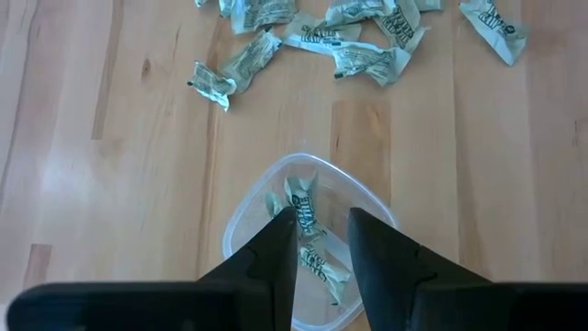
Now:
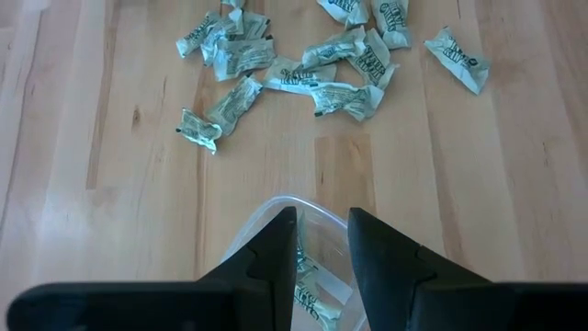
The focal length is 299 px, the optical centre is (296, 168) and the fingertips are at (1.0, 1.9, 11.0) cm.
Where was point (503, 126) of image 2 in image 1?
[535, 102]
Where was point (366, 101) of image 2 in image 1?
[390, 65]
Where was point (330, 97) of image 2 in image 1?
[352, 58]
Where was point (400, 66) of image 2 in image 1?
[430, 29]
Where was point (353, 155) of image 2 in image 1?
[371, 122]
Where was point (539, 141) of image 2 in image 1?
[570, 122]
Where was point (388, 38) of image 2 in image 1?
out of view
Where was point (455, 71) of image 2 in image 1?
[489, 38]
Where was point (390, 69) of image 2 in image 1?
[420, 32]
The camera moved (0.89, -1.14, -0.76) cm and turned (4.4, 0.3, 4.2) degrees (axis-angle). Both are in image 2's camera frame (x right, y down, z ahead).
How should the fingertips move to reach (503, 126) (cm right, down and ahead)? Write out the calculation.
Same point in image 1: (535, 102)
Lens distortion: small
With the camera's turn undone = (535, 102) rotated by (-4.4, -0.3, -4.2) degrees = (524, 109)
Parallax in x = 524 - 503 = 21 px
Pixels from centre = 524 - 296 = 228 px
Depth = (focal length * move right - pixels from centre * move ahead) / parallax = (299 * 0.89 - 228 * (-0.76)) / 21 = (266.11 - (-173.28)) / 21 = 439.39 / 21 = 20.9 cm
Right of the camera: about 14.7 cm
Down from the camera: about -3.0 cm
From the fingertips = (right, down, depth) - fingertips = (14.7, -3.0, 20.9) - (1.0, 1.9, 11.0) = (13.7, -4.9, 9.9) cm
If I closed now, would that point be between the fingertips? no
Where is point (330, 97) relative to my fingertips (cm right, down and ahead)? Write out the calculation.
Same point in image 1: (352, 58)
Lens distortion: small
With the camera's turn undone = (352, 58) rotated by (-4.4, -0.3, -4.2) degrees = (342, 80)
Parallax in y = 80 - 97 = -17 px
Pixels from centre = 80 - 168 = -88 px
Depth = (focal length * move down - pixels from centre * move ahead) / parallax = (299 * (-1.14) - (-88) * (-0.76)) / (-17) = (-340.86 - 66.88) / (-17) = -407.74 / (-17) = 24.0 cm
Right of the camera = (x - centre x) * depth / focal length = (330 - 296) * 24.0 / 299 = 2.7 cm
Down from the camera = (y - centre y) * depth / focal length = (97 - 168) * 24.0 / 299 = -5.7 cm
From the fingertips = (right, down, depth) - fingertips = (2.7, -5.7, 24.0) - (1.0, 1.9, 11.0) = (1.7, -7.6, 13.0) cm
If I closed now, would that point be between the fingertips? no
